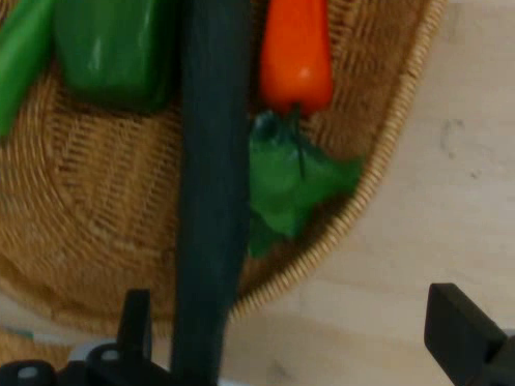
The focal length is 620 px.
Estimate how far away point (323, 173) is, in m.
0.318
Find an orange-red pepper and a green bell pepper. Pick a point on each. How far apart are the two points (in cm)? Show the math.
Orange-red pepper: pixel (294, 71), depth ≈ 33.1 cm
Green bell pepper: pixel (115, 33), depth ≈ 33.6 cm
Gap across the image ≈ 9.7 cm
Depth gap = 33.6 - 33.1 = 0.5 cm
Straight-line distance = √(gap across the image² + depth gap²) = √(9.7² + 0.5²) = 9.7 cm
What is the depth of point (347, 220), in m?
0.289
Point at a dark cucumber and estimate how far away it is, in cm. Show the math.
Position in the image: (215, 214)
Opposite edges: (182, 182), (248, 184)
Apparent size = √((248 - 182)² + (184 - 182)²) = 66 px
Actual size ≈ 3.3 cm
Depth = focal length · actual size / apparent size = 620 · 3.3 / 66 = 31.0 cm
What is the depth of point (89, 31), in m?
0.338
